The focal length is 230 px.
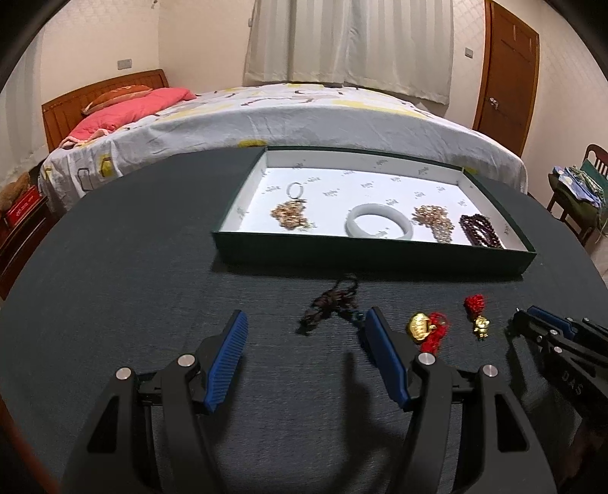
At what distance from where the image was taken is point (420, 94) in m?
1.362

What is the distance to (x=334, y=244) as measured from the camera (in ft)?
0.546

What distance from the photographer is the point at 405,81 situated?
1.301 meters

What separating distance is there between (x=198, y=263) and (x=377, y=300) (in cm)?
15.4

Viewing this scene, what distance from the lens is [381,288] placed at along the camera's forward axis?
0.576 ft

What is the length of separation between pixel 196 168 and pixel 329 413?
0.423 m

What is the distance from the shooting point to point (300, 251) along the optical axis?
174 millimetres

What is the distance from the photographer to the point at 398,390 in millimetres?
66

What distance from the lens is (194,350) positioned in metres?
0.134

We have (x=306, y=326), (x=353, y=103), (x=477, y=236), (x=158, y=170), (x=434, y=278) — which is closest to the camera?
(x=306, y=326)

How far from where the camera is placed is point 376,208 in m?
0.243

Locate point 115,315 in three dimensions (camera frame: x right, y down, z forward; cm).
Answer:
(-16.4, 5.2, 14.5)

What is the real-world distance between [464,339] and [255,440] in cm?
15.8

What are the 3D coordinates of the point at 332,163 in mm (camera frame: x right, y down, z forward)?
(39, -136, 326)

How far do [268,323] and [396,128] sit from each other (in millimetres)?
523

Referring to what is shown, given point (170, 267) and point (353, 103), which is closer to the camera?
point (170, 267)

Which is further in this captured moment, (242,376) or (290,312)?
(290,312)
